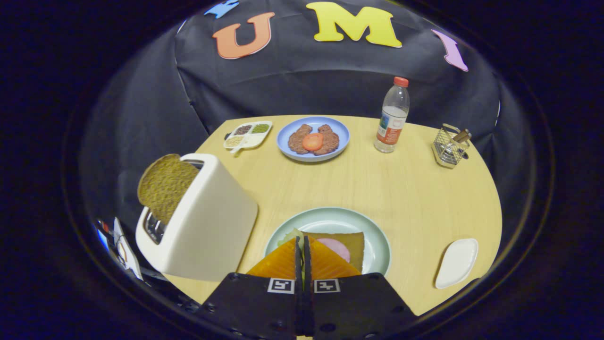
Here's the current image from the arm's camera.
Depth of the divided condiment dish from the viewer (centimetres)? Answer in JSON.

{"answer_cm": 46.2}

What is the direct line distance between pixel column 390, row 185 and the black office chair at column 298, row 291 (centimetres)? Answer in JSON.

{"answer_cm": null}

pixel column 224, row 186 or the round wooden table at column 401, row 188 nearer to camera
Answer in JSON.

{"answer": "pixel column 224, row 186"}

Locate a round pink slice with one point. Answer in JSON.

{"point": [338, 248]}

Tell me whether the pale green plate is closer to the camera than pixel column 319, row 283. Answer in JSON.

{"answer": false}

